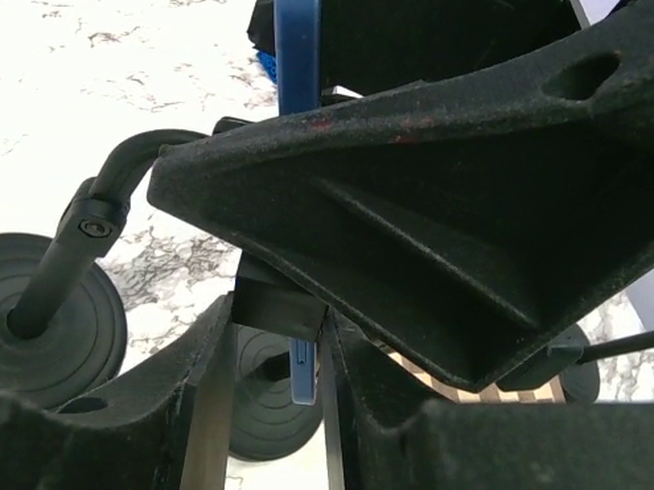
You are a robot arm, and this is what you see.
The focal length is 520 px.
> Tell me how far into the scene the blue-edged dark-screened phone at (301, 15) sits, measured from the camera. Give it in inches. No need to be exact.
3 in.
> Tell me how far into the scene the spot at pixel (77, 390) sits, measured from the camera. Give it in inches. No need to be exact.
11 in.
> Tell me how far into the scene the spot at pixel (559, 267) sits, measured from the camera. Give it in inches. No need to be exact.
4 in.
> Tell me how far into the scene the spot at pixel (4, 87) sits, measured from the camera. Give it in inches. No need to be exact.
13 in.
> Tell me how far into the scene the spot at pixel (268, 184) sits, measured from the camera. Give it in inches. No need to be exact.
4 in.
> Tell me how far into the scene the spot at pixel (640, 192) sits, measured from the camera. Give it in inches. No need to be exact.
3 in.
